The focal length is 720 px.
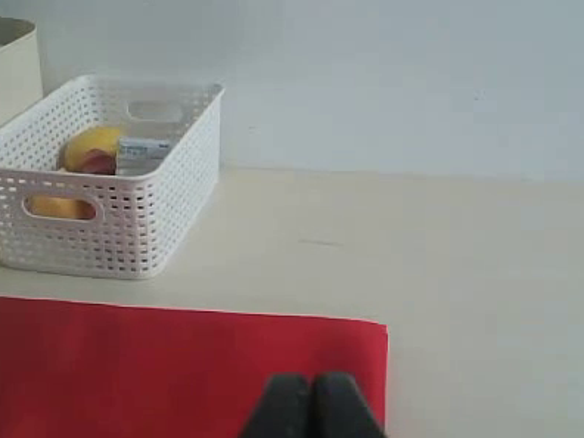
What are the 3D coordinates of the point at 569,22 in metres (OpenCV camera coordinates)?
(0.233, -0.165, 0.612)

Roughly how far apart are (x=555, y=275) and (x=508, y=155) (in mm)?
165

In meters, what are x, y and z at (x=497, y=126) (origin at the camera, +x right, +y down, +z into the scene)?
(0.189, -0.086, 0.668)

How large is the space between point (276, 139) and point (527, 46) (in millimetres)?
242

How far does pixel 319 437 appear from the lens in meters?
0.095

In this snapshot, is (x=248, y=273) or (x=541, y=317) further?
(x=248, y=273)

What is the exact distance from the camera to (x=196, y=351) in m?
0.452

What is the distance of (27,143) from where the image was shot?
0.603 metres

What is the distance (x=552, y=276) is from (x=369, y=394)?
0.695 ft

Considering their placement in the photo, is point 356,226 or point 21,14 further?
point 21,14

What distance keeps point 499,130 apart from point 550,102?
5.0 cm

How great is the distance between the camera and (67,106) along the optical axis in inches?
26.15

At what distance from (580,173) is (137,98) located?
0.424 m

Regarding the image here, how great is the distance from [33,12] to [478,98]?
41.4 centimetres

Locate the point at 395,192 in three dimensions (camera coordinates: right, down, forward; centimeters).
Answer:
(9.7, -2.5, 67.5)

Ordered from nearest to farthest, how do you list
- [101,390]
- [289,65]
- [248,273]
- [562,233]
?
[101,390]
[248,273]
[562,233]
[289,65]

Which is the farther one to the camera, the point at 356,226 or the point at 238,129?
the point at 238,129

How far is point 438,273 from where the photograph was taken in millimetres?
553

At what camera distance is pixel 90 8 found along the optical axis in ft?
2.190

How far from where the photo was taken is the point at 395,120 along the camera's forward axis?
2.230ft

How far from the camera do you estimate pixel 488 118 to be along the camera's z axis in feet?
2.186

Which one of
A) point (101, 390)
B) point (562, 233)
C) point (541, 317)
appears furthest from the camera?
point (562, 233)

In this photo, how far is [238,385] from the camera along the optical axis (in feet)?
1.406
